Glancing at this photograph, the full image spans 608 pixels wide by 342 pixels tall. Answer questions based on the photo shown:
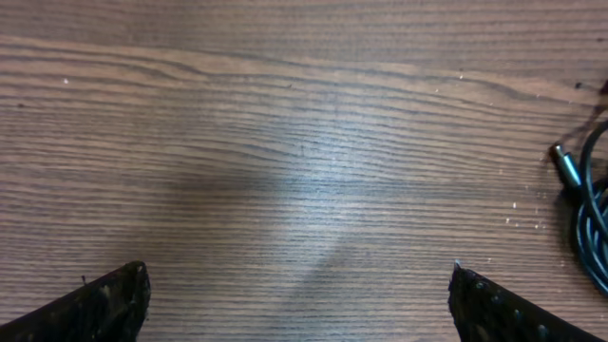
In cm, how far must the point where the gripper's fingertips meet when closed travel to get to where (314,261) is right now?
8.2

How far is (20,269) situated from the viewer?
0.158 m

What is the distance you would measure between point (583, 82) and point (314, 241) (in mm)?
211

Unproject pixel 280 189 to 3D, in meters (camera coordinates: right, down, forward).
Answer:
(-0.014, 0.010, 0.176)

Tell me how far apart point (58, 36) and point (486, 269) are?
28.3cm

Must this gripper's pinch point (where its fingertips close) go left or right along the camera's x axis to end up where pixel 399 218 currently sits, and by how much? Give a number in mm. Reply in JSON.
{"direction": "right", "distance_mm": 57}

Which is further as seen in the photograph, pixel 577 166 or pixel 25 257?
pixel 577 166

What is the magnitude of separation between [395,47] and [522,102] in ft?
0.299

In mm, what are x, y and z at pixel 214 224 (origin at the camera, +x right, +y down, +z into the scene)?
(-50, 29, 170)

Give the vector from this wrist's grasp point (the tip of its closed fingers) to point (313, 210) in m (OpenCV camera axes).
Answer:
(0.005, -0.011, 0.082)

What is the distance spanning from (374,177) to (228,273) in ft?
0.327

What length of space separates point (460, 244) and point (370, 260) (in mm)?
57

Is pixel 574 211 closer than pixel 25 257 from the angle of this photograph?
No

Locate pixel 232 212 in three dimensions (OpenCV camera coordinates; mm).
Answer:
(-41, 23, 172)

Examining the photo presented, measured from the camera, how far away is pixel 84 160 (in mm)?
166

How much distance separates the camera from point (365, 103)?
187 millimetres

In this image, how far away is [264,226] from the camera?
17.4cm

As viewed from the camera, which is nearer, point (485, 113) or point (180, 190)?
point (180, 190)

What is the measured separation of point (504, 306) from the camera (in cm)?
7.0

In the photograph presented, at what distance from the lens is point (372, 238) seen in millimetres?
180

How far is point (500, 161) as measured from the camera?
194 millimetres

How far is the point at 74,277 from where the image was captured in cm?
16.0

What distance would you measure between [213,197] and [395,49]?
142 millimetres

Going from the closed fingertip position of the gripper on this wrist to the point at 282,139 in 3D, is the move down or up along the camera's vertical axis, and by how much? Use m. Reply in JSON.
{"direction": "up", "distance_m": 0.052}

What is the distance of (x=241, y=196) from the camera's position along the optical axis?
6.83 inches
